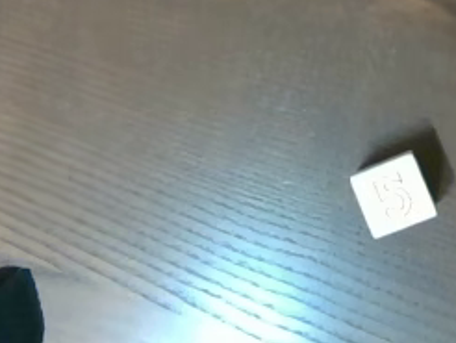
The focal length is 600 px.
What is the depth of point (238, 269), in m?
0.311
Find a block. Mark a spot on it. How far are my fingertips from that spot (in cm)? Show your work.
Where the fingertips would meet: at (304, 301), depth: about 9.5 cm
Block: at (393, 197), depth: about 27.0 cm
Ahead = object depth - fingertip depth = 27.0 - 9.5 = 17.5 cm
Right of the fingertips: about 3.8 cm
Down from the fingertips: about 1.5 cm
Straight-line distance = sqrt(ahead^2 + right^2 + down^2) = sqrt(17.5^2 + 3.8^2 + 1.5^2) = 18.0 cm
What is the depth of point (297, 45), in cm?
31.4
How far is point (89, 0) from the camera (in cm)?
33.7
